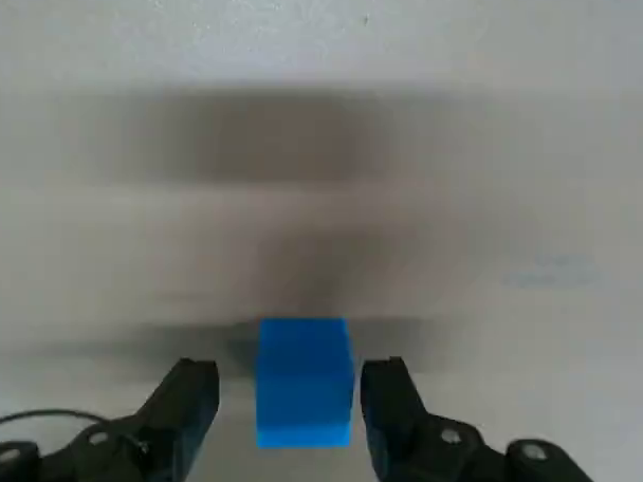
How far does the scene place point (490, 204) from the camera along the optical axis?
0.158 meters

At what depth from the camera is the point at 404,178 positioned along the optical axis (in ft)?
0.496

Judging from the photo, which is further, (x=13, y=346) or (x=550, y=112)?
(x=13, y=346)

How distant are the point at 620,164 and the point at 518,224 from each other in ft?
0.141

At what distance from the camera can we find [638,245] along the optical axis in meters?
0.170

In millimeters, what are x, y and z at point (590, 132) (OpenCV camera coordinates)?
(99, -40, 150)

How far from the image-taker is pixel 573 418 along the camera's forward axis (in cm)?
20.8

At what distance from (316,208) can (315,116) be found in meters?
0.033

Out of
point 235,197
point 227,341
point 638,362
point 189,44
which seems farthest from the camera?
point 638,362

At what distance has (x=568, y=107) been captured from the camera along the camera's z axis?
146 millimetres

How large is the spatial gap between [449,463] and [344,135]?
104mm

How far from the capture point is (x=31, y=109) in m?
0.132

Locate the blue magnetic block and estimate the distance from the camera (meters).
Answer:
[304, 379], 0.137 meters

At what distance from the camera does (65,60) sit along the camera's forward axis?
128 millimetres

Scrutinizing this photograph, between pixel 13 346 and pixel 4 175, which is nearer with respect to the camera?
pixel 4 175

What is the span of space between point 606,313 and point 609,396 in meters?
0.053

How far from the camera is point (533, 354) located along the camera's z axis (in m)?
0.189

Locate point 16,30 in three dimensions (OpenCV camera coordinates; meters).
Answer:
(-0.093, -0.064, 0.124)
